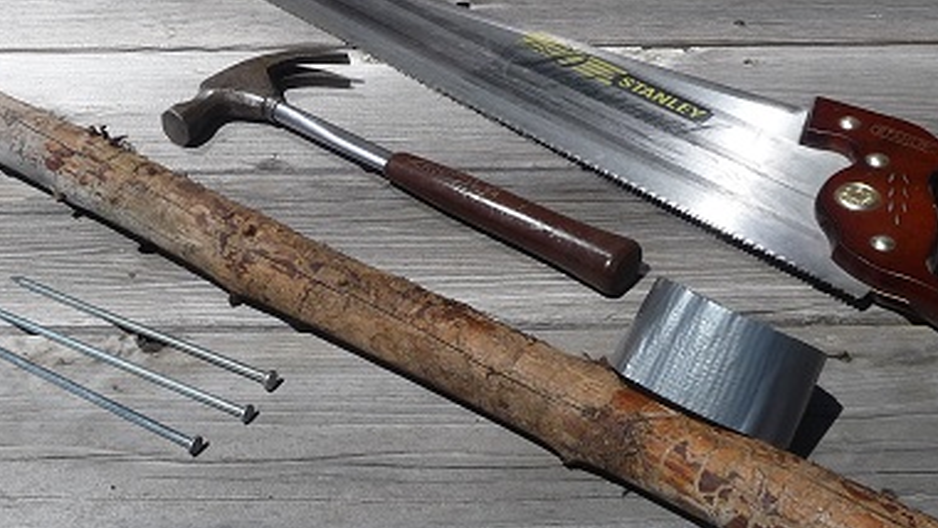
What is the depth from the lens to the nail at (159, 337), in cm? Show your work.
Edges: (18, 276), (280, 385)
Physical span parallel to the image plane ~ 15.4 cm
Span in pixels = sqrt((280 - 18)**2 + (385 - 276)**2) = 284 px
Focal length ~ 1430 px
Depth = focal length * physical span / span in pixels = 1430 * 15.4 / 284 = 77.5 cm
